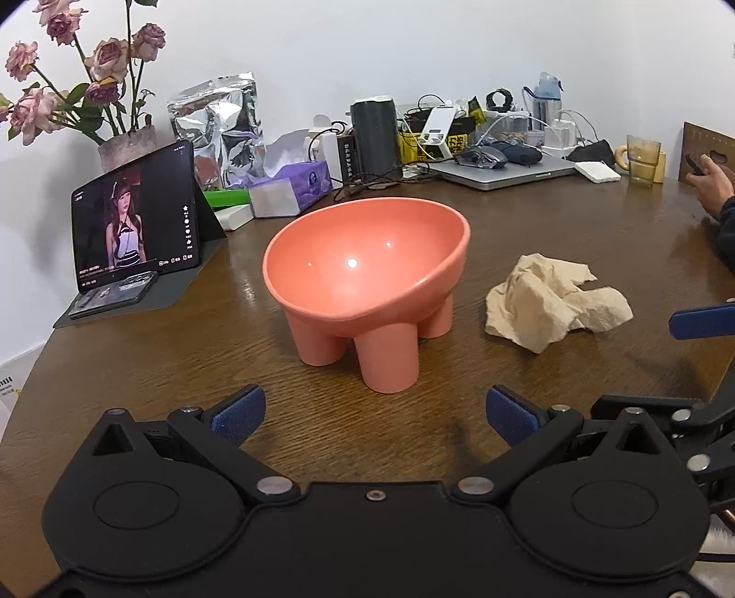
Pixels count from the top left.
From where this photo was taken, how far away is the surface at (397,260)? 277 mm
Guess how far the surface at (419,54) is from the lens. 726 mm
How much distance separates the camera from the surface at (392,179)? 644 mm
